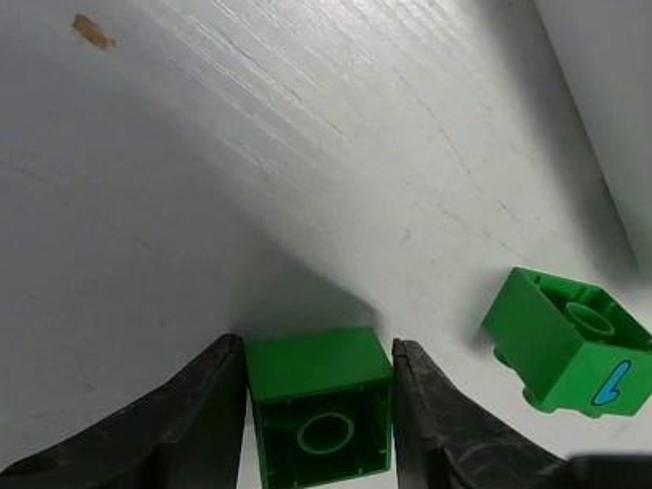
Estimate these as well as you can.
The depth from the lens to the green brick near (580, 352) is 14 centimetres.
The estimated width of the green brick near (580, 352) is 4 centimetres.
